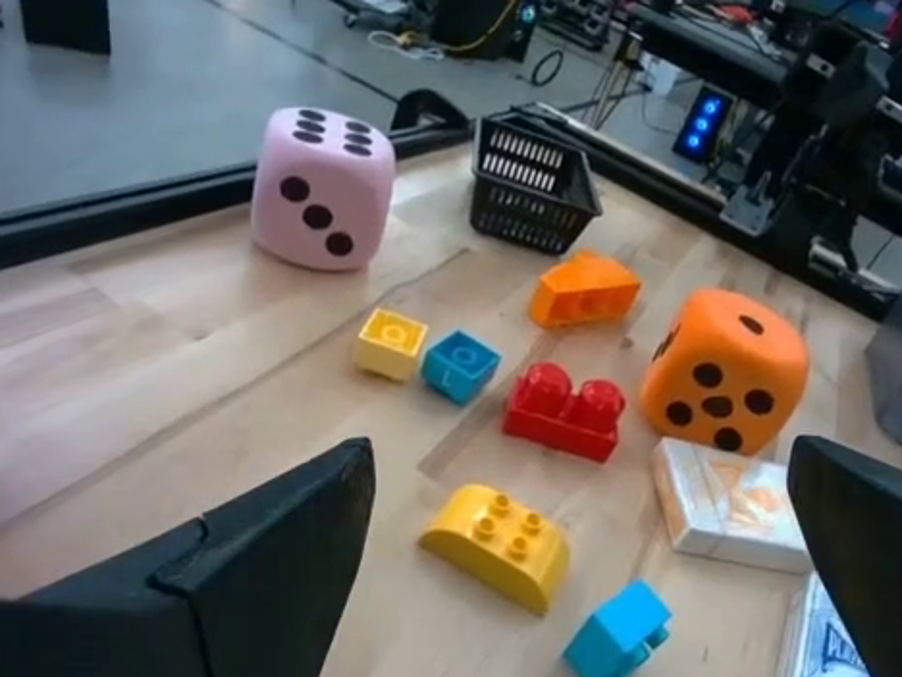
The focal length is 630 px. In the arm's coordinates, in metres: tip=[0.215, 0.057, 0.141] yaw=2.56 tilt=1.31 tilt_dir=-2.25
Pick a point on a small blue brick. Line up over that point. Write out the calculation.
Small blue brick: pixel (459, 359)
Going straight down, the gripper lands: below the picture
Offset right in the picture ≈ -0.005 m
Offset up in the picture ≈ 0.205 m
Picture right, in the arm's axes = (cos(yaw), sin(yaw)) = (cos(2.56), sin(2.56)) = (-0.836, 0.549)
Picture up, in the arm's axes = (-sin(yaw), cos(yaw)) = (-0.549, -0.836)
Move = offset right * picture right + offset up * picture up = -0.005 * (-0.836, 0.549) + 0.205 * (-0.549, -0.836) = (-0.108, -0.174) m
New position = tip + move = (0.215, 0.057) + (-0.108, -0.174) = (0.107, -0.117) m
Length of the move = sqrt((-0.108)^2 + (-0.174)^2) = 0.205 m
Lined up already (within 0.02 m)? 0.205 >= 0.02, so no
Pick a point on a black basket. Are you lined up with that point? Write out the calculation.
Black basket: pixel (536, 199)
Going straight down, the gripper lands: below the picture
Offset right in the picture ≈ 0.033 m
Offset up in the picture ≈ 0.405 m
Picture right, in the arm's axes = (cos(yaw), sin(yaw)) = (cos(2.56), sin(2.56)) = (-0.836, 0.549)
Picture up, in the arm's axes = (-sin(yaw), cos(yaw)) = (-0.549, -0.836)
Move = offset right * picture right + offset up * picture up = 0.033 * (-0.836, 0.549) + 0.405 * (-0.549, -0.836) = (-0.250, -0.320) m
New position = tip + move = (0.215, 0.057) + (-0.250, -0.320) = (-0.035, -0.263) m
Length of the move = sqrt((-0.250)^2 + (-0.320)^2) = 0.406 m
Lined up (within 0.02 m)? 0.406 >= 0.02, so no
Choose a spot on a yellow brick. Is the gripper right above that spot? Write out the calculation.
Yellow brick: pixel (392, 336)
Going straight down, the gripper lands: below the picture
Offset right in the picture ≈ -0.043 m
Offset up in the picture ≈ 0.210 m
Picture right, in the arm's axes = (cos(yaw), sin(yaw)) = (cos(2.56), sin(2.56)) = (-0.836, 0.549)
Picture up, in the arm's axes = (-sin(yaw), cos(yaw)) = (-0.549, -0.836)
Move = offset right * picture right + offset up * picture up = -0.043 * (-0.836, 0.549) + 0.210 * (-0.549, -0.836) = (-0.079, -0.199) m
New position = tip + move = (0.215, 0.057) + (-0.079, -0.199) = (0.136, -0.142) m
Length of the move = sqrt((-0.079)^2 + (-0.199)^2) = 0.214 m
Lined up (within 0.02 m)? 0.214 >= 0.02, so no
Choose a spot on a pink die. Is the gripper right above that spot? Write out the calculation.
Pink die: pixel (322, 191)
Going straight down, the gripper lands: below the picture
Offset right in the picture ≈ -0.107 m
Offset up in the picture ≈ 0.281 m
Picture right, in the arm's axes = (cos(yaw), sin(yaw)) = (cos(2.56), sin(2.56)) = (-0.836, 0.549)
Picture up, in the arm's axes = (-sin(yaw), cos(yaw)) = (-0.549, -0.836)
Move = offset right * picture right + offset up * picture up = -0.107 * (-0.836, 0.549) + 0.281 * (-0.549, -0.836) = (-0.065, -0.294) m
New position = tip + move = (0.215, 0.057) + (-0.065, -0.294) = (0.150, -0.237) m
Length of the move = sqrt((-0.065)^2 + (-0.294)^2) = 0.301 m
Lined up (within 0.02 m)? 0.301 >= 0.02, so no
